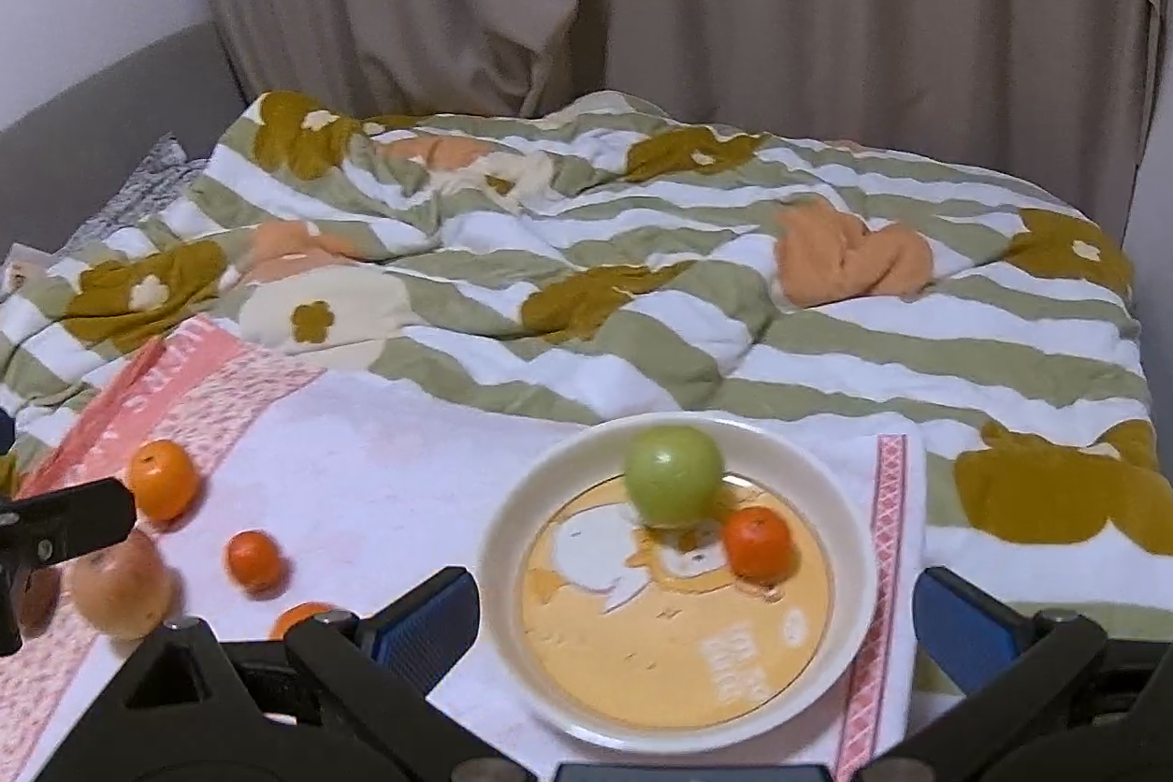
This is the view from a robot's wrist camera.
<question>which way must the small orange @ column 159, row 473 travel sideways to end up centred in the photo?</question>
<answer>Right</answer>
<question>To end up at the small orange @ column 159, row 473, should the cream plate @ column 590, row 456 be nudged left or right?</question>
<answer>Left</answer>
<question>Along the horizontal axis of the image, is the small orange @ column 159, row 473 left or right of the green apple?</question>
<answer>Left</answer>
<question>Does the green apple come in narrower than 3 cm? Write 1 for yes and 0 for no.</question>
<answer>0</answer>
